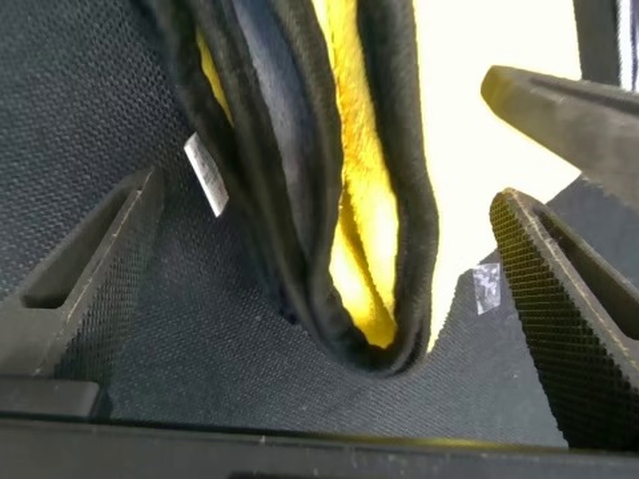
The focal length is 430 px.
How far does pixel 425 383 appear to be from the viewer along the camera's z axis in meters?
0.204

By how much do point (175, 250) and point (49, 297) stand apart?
1.94 inches

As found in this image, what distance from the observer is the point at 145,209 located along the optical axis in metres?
0.110

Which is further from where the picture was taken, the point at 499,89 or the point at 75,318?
the point at 499,89

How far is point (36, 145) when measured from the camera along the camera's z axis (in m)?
0.103

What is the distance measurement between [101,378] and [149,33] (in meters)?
0.091

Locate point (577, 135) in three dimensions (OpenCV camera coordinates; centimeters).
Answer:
(6.5, -2.6, 11.5)

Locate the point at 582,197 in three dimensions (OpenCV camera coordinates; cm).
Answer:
(15.3, -2.5, 26.8)

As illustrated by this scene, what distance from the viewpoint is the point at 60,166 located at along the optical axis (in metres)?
0.106

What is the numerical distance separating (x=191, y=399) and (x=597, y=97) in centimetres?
14.1

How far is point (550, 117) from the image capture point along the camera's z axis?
11.8 centimetres

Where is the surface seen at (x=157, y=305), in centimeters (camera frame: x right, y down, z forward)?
(-4.9, 2.0, 12.6)

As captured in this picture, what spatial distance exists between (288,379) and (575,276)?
99mm

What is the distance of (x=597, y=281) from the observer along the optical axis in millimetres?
97

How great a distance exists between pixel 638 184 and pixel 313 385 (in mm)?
117

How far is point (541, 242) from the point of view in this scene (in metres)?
0.105

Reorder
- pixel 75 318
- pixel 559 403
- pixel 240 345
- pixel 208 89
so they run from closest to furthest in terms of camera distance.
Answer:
pixel 75 318
pixel 559 403
pixel 208 89
pixel 240 345

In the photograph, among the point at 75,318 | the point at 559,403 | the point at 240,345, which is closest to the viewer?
the point at 75,318

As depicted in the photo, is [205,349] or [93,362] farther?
[205,349]

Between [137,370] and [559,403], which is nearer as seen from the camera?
[559,403]

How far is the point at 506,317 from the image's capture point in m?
0.234

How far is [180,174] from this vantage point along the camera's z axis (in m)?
0.126
